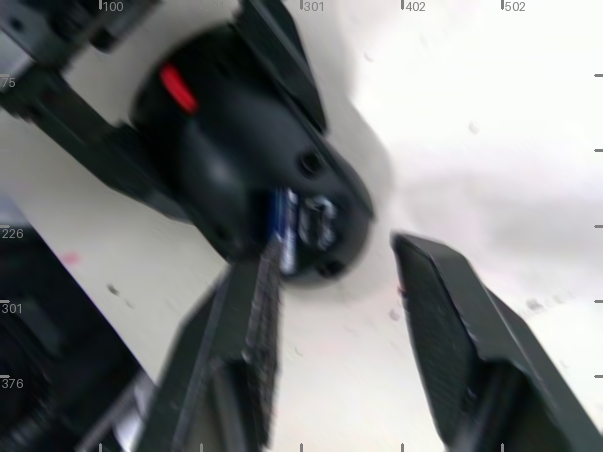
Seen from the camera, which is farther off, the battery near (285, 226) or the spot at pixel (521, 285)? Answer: The spot at pixel (521, 285) is further away.
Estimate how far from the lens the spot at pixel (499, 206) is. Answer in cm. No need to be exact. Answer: 15cm from the camera.
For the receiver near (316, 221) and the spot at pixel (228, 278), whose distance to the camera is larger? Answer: The more distant is the receiver near (316, 221).
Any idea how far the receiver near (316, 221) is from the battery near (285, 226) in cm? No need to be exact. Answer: About 1cm apart.
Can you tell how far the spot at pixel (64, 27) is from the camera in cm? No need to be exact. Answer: 10cm or so.
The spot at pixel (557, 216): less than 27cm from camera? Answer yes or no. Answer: yes
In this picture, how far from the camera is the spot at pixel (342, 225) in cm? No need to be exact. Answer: It's 13cm away.
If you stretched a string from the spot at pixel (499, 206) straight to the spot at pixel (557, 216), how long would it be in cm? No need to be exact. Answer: It's about 2cm.
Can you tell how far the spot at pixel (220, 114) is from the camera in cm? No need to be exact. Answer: 13cm from the camera.
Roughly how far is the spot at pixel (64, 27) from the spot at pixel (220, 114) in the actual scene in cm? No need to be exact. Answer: Roughly 5cm.
